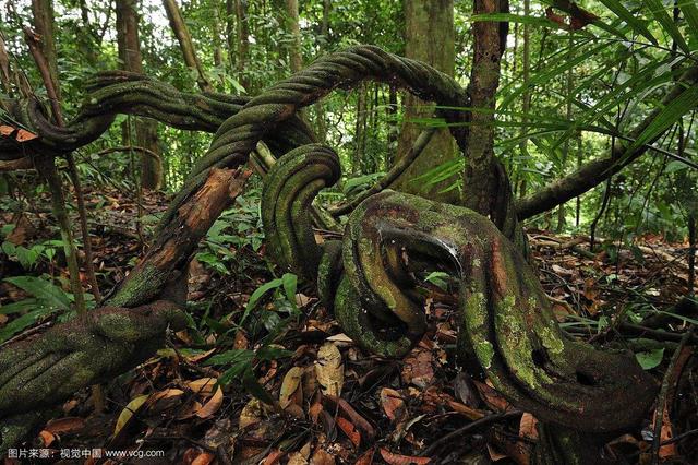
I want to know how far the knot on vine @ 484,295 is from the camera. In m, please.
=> roughly 1.39 meters
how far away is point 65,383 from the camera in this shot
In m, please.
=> roughly 1.37 meters
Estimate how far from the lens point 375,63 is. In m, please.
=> roughly 1.95 meters
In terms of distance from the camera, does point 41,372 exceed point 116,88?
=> no
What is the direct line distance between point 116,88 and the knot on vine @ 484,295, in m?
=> roughly 1.39 meters
